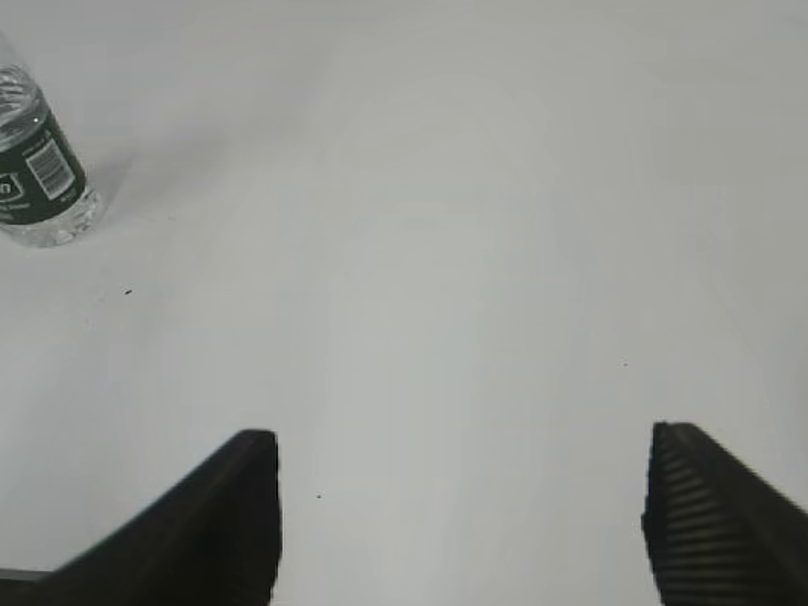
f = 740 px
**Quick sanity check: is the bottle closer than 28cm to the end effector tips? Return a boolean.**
False

